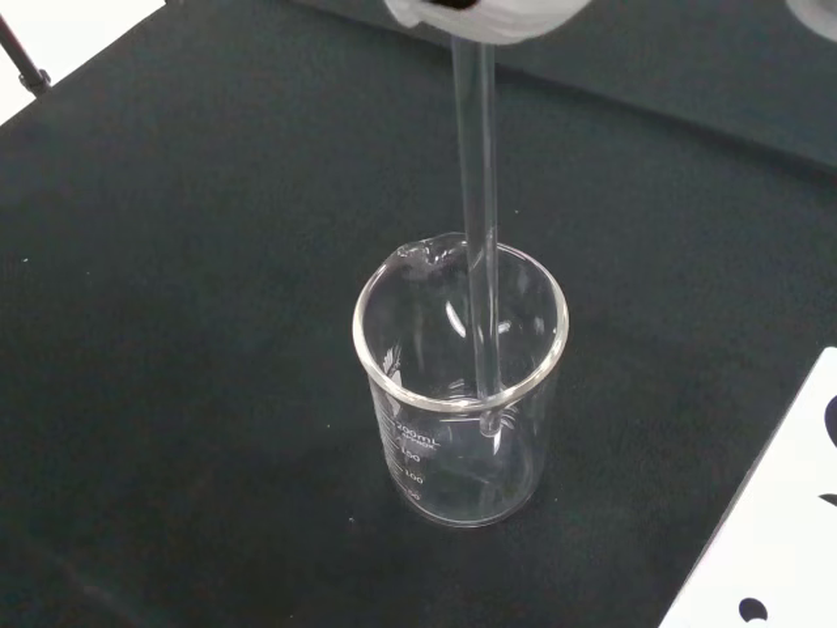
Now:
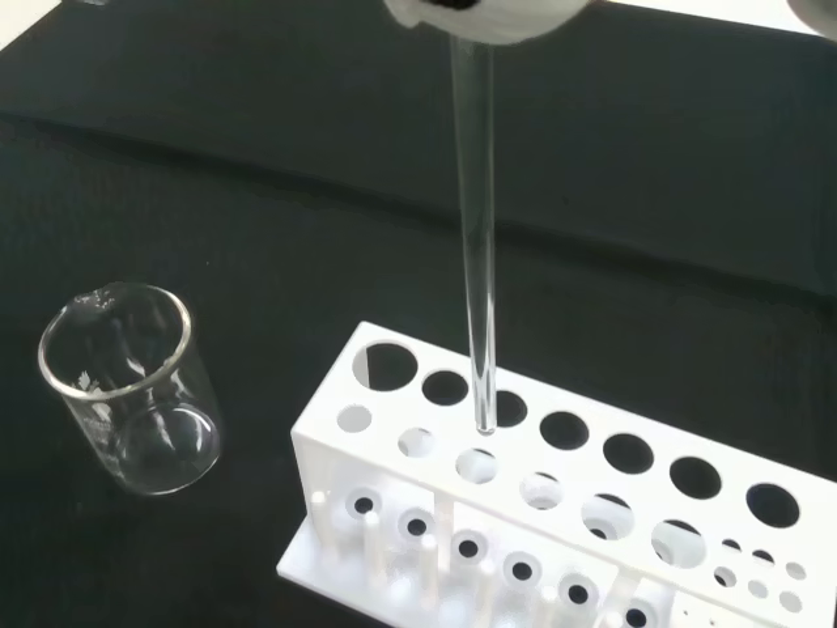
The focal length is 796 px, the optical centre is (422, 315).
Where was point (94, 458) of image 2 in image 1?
[372, 454]
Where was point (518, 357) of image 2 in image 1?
out of view
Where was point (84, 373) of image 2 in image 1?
[390, 350]
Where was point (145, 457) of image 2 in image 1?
[457, 480]
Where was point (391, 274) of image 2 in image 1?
[774, 263]
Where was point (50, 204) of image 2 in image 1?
[331, 115]
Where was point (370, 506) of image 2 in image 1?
[760, 614]
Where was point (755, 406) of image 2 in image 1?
out of view
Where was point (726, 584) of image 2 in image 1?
out of view
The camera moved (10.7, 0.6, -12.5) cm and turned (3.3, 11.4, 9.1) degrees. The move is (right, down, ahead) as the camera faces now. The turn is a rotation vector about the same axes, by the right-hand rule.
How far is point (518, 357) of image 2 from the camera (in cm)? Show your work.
In image 1: out of view, so can't triangulate
Depth ≈ 49.7 cm
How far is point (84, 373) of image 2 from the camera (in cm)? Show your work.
In image 1: (390, 350)
Lens distortion: small
Without the rotation = (390, 350) rotated by (-3.3, -11.4, -9.1) degrees = (238, 415)
Disparity in x = 238 − 84 = 154 px
Pixels from centre = 238 − 422 = -184 px
Depth = (focal length × move right − pixels from centre × move ahead) / disparity = (796 × 10.7 − (-184) × (-12.5)) / 154 = (8517.2 − 2300) / 154 = 6217.2 / 154 = 40.4 cm
